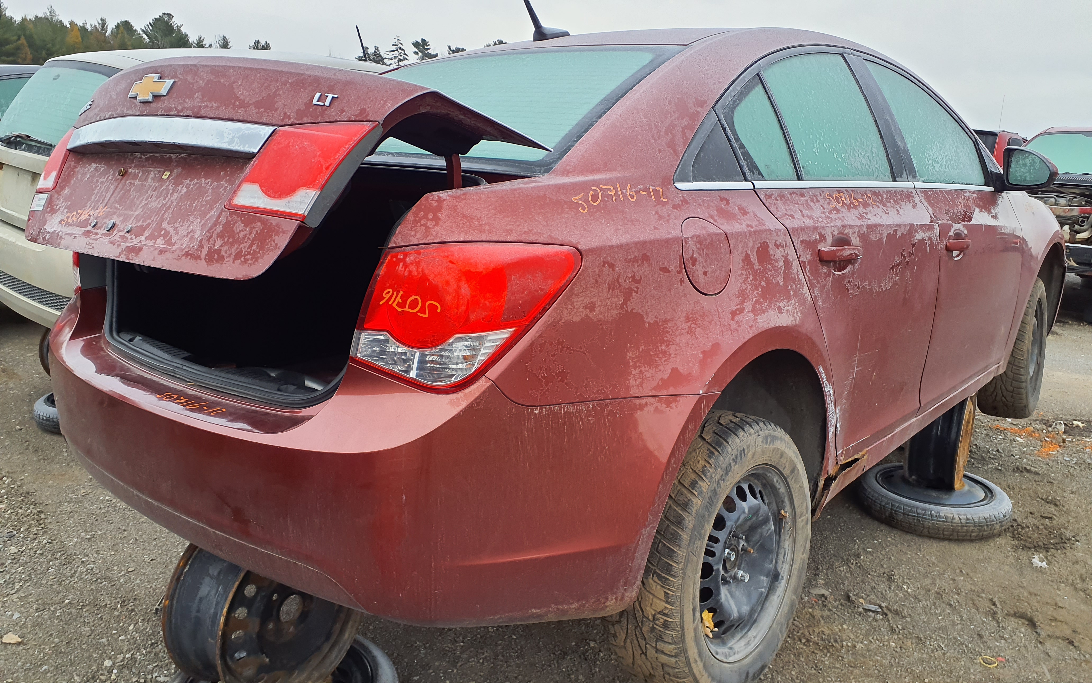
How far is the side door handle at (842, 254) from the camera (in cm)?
191.4
